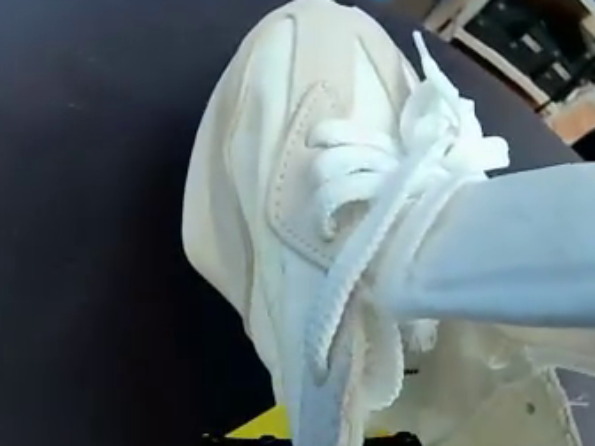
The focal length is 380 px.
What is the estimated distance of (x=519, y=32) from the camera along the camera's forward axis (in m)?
1.367

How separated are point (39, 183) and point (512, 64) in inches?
78.25

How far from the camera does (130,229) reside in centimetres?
20.1

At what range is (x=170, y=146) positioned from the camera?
225mm

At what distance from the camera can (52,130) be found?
20.4cm

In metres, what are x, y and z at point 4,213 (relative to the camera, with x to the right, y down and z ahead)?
(-0.181, -0.011, 0.180)

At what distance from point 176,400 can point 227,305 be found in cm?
6.1

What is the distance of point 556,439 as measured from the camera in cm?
11.1

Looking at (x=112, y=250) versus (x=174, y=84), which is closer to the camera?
(x=112, y=250)

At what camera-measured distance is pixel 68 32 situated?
0.752 ft

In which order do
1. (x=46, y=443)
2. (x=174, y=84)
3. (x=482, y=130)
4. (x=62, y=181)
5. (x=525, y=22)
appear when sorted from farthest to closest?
1. (x=525, y=22)
2. (x=482, y=130)
3. (x=174, y=84)
4. (x=62, y=181)
5. (x=46, y=443)

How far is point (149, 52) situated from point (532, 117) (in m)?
0.396

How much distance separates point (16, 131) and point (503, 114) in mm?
433

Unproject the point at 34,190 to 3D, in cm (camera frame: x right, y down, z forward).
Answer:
(-16.2, -2.4, 19.0)

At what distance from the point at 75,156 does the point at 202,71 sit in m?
0.107

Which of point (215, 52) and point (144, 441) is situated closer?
point (144, 441)

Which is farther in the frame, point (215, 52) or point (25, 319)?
point (215, 52)

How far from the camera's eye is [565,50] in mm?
1316

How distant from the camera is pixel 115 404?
0.551 feet

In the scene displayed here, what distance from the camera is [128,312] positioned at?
0.187 metres

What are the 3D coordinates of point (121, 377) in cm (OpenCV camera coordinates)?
(-9.6, 8.1, 17.4)

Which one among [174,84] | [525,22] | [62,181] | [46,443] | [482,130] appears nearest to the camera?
[46,443]

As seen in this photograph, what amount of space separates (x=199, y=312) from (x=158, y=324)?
24mm
